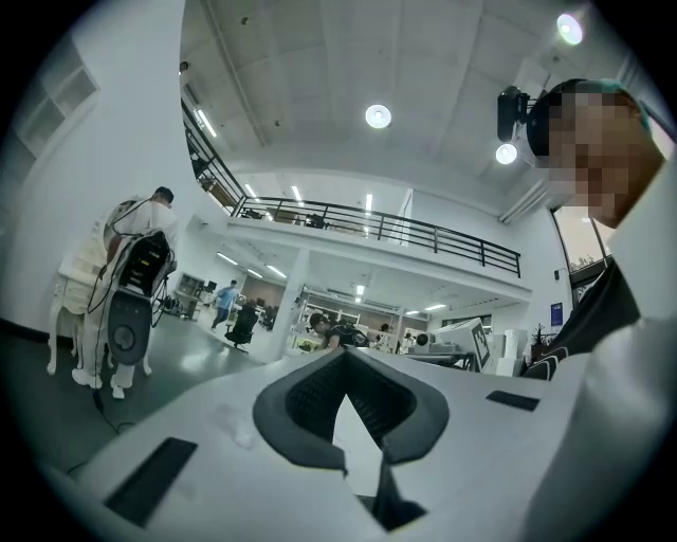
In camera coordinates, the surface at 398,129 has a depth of 321.9 centimetres.
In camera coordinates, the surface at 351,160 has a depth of 390.0 centimetres.
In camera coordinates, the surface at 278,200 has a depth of 385.4 centimetres.
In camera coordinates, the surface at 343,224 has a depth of 363.1 centimetres.
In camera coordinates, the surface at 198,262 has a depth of 386.2 centimetres.
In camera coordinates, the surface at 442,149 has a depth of 315.6 centimetres.
